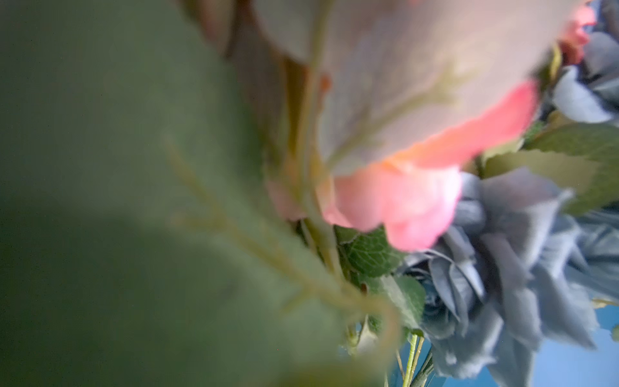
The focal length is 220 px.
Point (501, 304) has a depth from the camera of 6.8 cm.
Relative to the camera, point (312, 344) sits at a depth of 6.4 cm.
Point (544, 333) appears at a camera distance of 6.3 cm.
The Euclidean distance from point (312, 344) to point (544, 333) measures 6.8 cm.
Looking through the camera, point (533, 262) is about 6.7 cm away.
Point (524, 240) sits 6.7 cm from the camera.
